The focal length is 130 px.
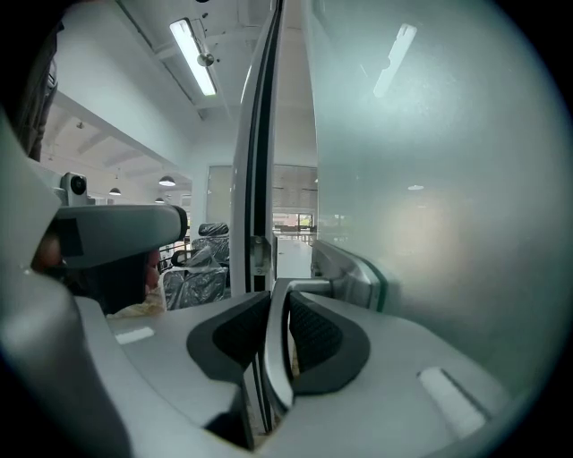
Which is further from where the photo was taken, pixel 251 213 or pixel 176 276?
pixel 176 276

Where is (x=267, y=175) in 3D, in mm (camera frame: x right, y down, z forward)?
(-33, -104, 256)

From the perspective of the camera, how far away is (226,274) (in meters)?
1.095

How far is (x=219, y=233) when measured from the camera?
1.623 m

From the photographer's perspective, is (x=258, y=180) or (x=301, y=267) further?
(x=301, y=267)

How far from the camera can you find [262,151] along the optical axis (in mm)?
252

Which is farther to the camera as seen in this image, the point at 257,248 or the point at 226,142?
the point at 226,142

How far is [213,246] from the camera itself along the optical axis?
150.4 cm

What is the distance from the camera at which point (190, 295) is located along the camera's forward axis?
94.9 cm

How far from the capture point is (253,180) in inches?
9.87

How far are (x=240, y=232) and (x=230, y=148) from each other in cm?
356.8

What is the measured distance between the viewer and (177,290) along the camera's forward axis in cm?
94.9

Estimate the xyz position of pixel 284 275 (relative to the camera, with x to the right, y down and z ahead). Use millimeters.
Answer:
(1, 330, 918)

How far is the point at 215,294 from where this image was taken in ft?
3.256

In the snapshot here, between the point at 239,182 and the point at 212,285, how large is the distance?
109.9 centimetres

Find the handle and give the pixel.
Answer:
(277, 352)

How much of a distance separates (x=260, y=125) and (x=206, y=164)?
352.8cm
